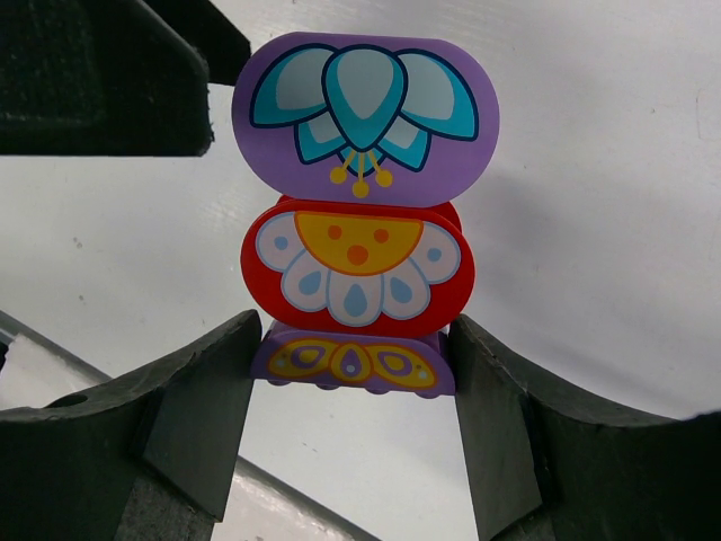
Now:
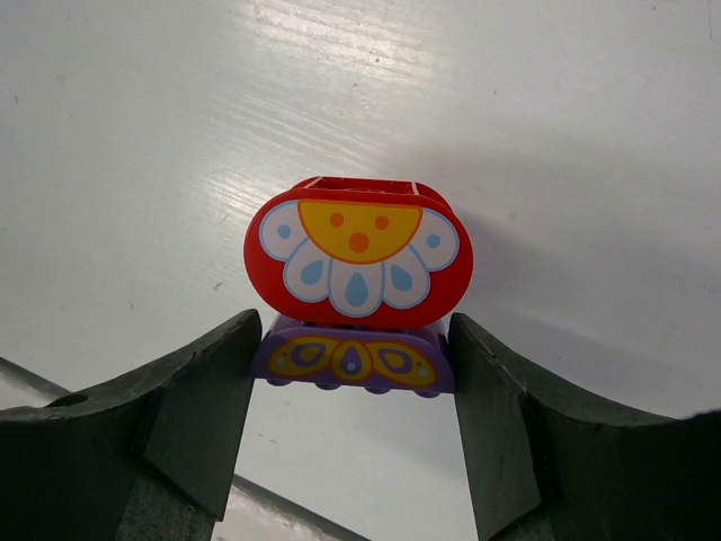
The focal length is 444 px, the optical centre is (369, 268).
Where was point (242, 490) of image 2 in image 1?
[283, 494]
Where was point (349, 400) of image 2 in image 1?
[386, 415]
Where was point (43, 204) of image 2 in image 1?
[137, 232]
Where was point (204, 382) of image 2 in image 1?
on the gripper
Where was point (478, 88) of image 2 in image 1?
[510, 160]
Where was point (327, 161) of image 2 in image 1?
hidden
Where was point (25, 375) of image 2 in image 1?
[99, 378]
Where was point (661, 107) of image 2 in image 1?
[658, 184]
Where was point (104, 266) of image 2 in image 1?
[182, 286]
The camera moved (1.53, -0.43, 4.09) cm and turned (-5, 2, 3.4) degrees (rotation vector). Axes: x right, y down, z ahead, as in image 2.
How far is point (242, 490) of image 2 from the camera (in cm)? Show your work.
Match in image 1: (283, 494)
Lens distortion: small
With the camera's turn undone = (283, 494) rotated by (5, -2, -3.4) degrees = (283, 453)
Parallax in x = 283 - 242 = 41 px
Pixels from centre = 283 - 369 = -86 px
Depth = (focal length × move right - pixels from centre × move ahead) / parallax = (444 × 1.53 - (-86) × 4.09) / 41 = (679.32 - (-351.74)) / 41 = 1031.06 / 41 = 25.1 cm
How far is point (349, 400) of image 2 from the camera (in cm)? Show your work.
Match in image 1: (386, 415)
Lens distortion: small
With the camera's turn undone = (386, 415) rotated by (5, -2, -3.4) degrees = (378, 372)
Parallax in x = 378 - 349 = 29 px
Pixels from centre = 378 - 369 = 9 px
Depth = (focal length × move right - pixels from centre × move ahead) / parallax = (444 × 1.53 - 9 × 4.09) / 29 = (679.32 - 36.81) / 29 = 642.51 / 29 = 22.2 cm
